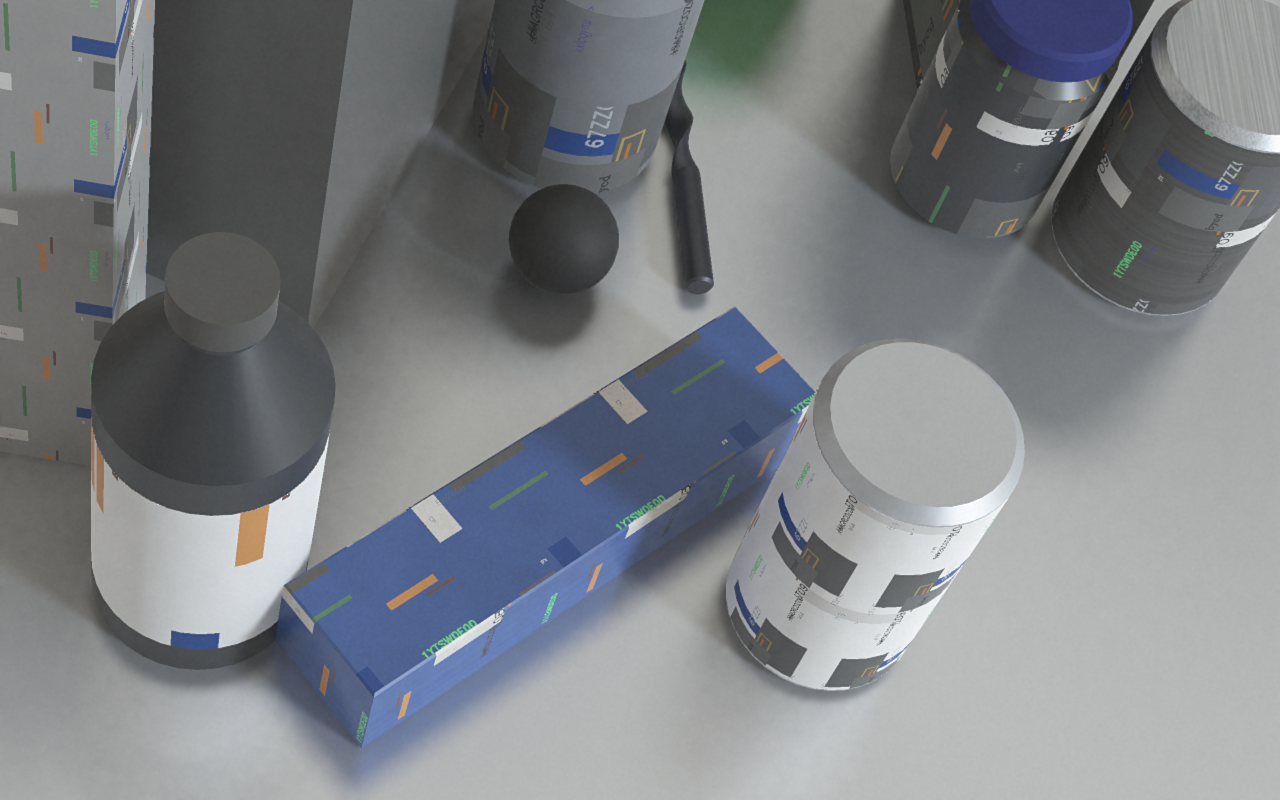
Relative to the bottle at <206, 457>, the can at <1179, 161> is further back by 187 mm.
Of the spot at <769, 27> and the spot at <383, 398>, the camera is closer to the spot at <383, 398>.
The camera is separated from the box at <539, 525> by 722 mm.
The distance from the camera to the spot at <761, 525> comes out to 723 mm.
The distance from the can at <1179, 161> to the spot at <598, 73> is 210 mm.
